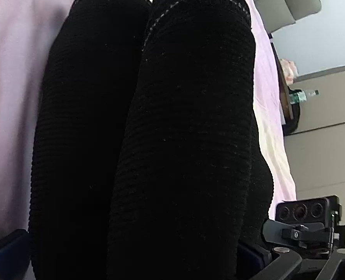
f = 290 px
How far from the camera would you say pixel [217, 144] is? 0.085 meters.
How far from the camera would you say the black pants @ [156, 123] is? 0.087 meters.
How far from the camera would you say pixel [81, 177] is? 0.110 meters.
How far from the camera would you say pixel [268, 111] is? 0.955 meters.
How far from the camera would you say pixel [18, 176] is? 0.138 meters.
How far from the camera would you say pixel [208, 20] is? 0.095 meters.
